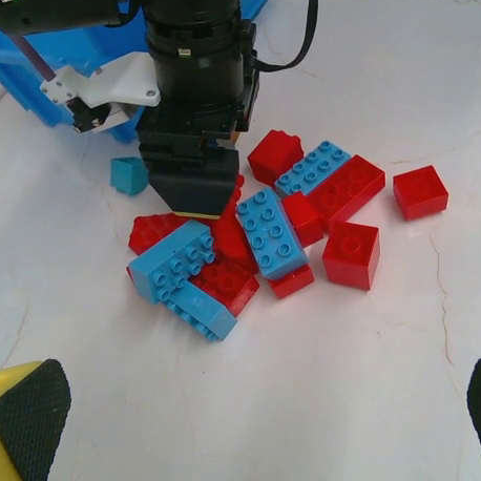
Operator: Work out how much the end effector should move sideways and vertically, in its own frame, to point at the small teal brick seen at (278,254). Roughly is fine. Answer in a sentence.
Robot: In the gripper's own frame, pointing the fingers straight at the small teal brick seen at (278,254) calls for a shift of 10 millimeters right and 72 millimeters down.
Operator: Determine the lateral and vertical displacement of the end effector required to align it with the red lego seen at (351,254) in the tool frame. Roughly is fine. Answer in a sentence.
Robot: In the gripper's frame, pointing the fingers straight at the red lego seen at (351,254) calls for a shift of 59 millimeters right and 65 millimeters down.
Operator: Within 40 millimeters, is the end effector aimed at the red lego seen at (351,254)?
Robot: No
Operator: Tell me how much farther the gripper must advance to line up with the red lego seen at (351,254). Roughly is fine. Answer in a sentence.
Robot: The forward offset of the red lego seen at (351,254) from the gripper's fingertips along the tool axis is 175 millimeters.
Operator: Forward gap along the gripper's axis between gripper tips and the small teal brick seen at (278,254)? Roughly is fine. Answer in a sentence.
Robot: Depth-wise, along the approach, the small teal brick seen at (278,254) lies in front of the fingers by 187 millimeters.
